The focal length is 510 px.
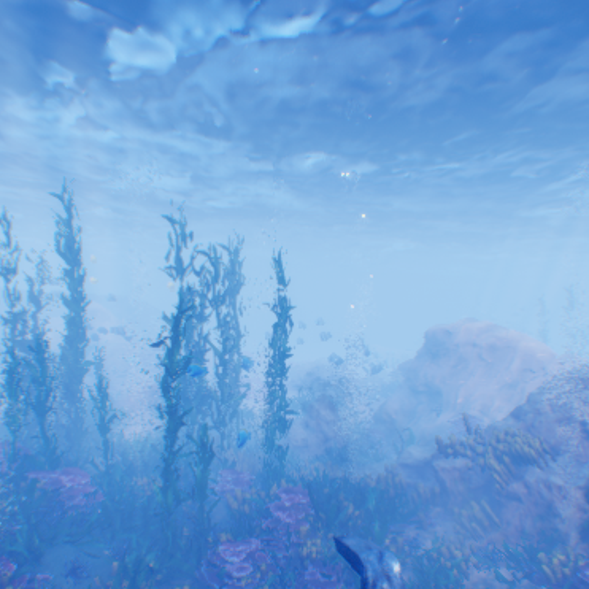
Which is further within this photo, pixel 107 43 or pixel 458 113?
pixel 458 113

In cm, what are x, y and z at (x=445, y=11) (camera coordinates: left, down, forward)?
(-341, -626, 1277)

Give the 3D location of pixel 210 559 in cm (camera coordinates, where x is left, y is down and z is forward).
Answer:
(191, 603, 1068)

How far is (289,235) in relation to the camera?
48.9 metres

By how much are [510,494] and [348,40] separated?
11.9m

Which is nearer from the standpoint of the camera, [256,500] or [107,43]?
[256,500]

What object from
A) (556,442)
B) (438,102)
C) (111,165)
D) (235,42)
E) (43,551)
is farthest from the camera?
(111,165)

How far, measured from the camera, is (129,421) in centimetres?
2142

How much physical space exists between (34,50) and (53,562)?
13508 millimetres

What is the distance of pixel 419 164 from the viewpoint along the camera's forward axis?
80.9 feet

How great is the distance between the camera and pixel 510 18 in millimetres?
12943

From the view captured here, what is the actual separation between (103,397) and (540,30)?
14.5 m

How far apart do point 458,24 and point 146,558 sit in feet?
46.9

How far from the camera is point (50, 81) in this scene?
17.1 meters

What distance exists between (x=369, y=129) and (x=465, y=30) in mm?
7011

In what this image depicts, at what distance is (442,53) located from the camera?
47.9ft

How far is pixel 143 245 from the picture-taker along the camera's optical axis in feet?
200

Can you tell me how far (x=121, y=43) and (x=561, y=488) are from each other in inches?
606

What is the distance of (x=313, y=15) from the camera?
13.0m

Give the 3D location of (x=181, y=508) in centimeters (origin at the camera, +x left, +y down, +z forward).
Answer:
(308, 589, 1307)

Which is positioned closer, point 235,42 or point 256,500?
point 256,500

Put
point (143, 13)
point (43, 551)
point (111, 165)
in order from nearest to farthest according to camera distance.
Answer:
1. point (43, 551)
2. point (143, 13)
3. point (111, 165)

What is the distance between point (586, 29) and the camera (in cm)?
1329
